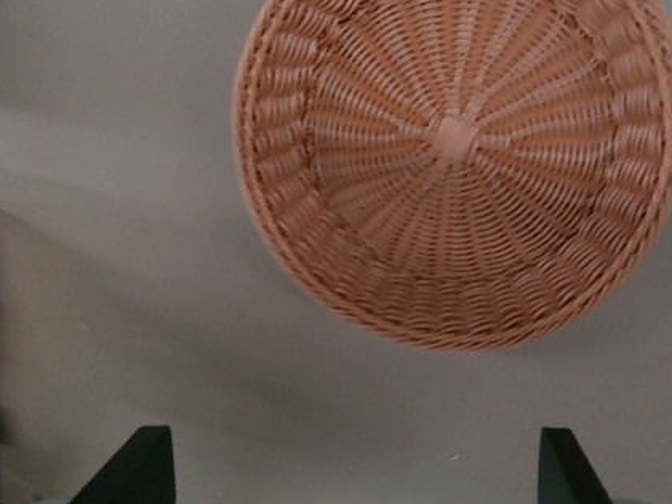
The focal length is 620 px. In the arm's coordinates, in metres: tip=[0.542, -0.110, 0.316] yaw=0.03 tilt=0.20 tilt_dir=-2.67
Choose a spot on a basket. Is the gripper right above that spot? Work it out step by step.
Basket: pixel (461, 96)
Where the gripper would land: (463, 205)
Offset right in the image ~ -0.002 m
Offset up in the image ~ 0.078 m
Image right, in the arm's axes = (cos(yaw), sin(yaw)) = (cos(0.03), sin(0.03)) = (1.000, 0.030)
Image up, in the arm's axes = (-sin(yaw), cos(yaw)) = (-0.030, 1.000)
Move = offset right * image right + offset up * image up = -0.002 * (1.000, 0.030) + 0.078 * (-0.030, 1.000) = (-0.004, 0.078) m
Target = tip + move = (0.542, -0.110) + (-0.004, 0.078) = (0.538, -0.032) m
Length of the move = sqrt((-0.004)**2 + 0.078**2) = 0.078 m
Lined up (within 0.02 m)? 0.078 >= 0.02, so no
